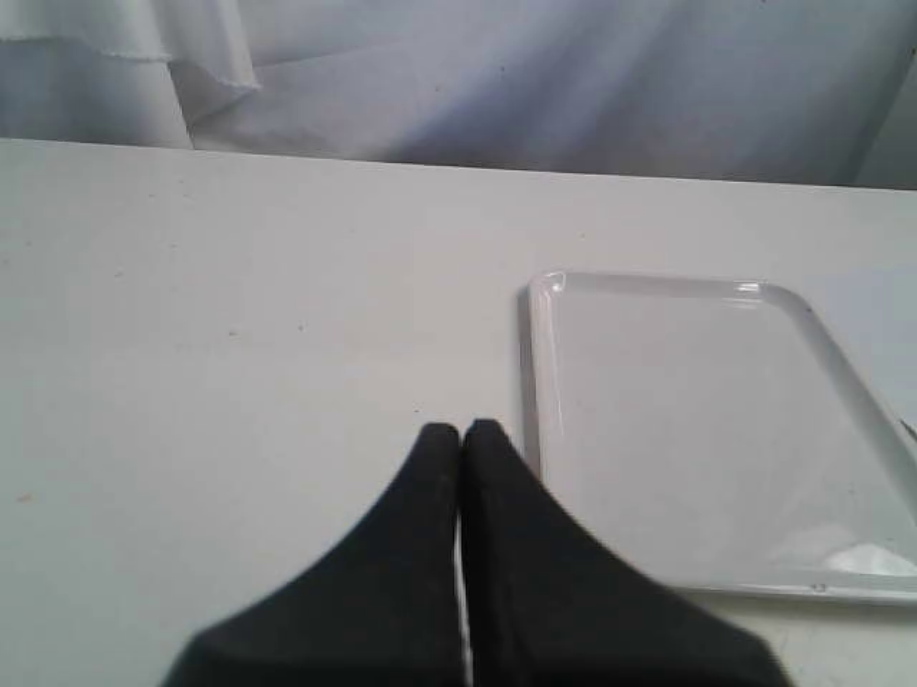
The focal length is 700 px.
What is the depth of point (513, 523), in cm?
8.3
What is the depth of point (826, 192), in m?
0.68
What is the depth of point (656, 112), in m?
0.83
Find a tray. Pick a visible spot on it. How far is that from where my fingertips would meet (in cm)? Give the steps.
Where the fingertips would meet: pixel (465, 499), depth ≈ 12.0 cm
Tray: pixel (546, 371), depth ≈ 42.5 cm
Ahead = object depth - fingertip depth = 42.5 - 12.0 = 30.5 cm
Right of the fingertips ≈ 5.3 cm
Down from the fingertips ≈ 0.4 cm
Total distance = sqrt(ahead^2 + right^2 + down^2) = sqrt(30.5^2 + 5.3^2 + 0.4^2) = 31.0 cm
